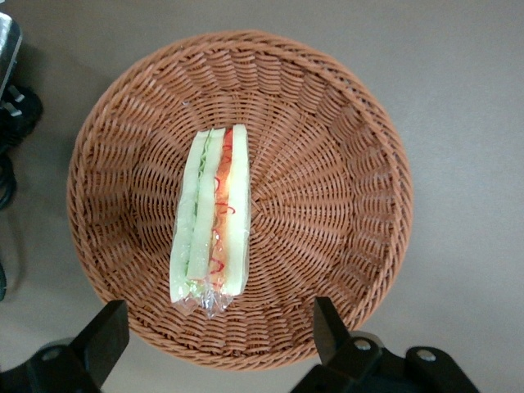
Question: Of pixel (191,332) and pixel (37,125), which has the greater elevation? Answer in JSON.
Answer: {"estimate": "pixel (191,332)"}

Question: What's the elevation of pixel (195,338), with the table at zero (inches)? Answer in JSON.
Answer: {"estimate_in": 1.8}

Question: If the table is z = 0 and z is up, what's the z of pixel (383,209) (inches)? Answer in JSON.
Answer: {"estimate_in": 1.8}

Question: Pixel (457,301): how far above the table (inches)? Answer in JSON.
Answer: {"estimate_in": 0.0}

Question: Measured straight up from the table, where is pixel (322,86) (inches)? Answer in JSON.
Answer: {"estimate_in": 1.8}

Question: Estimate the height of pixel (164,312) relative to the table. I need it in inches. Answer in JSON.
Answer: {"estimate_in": 1.4}

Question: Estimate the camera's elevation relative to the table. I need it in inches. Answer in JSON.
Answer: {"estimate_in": 12.4}

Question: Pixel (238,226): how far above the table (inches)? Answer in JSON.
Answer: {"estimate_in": 3.8}

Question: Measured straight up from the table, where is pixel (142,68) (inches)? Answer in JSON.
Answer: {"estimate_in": 2.1}

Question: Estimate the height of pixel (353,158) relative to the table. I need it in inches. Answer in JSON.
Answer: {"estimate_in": 0.9}

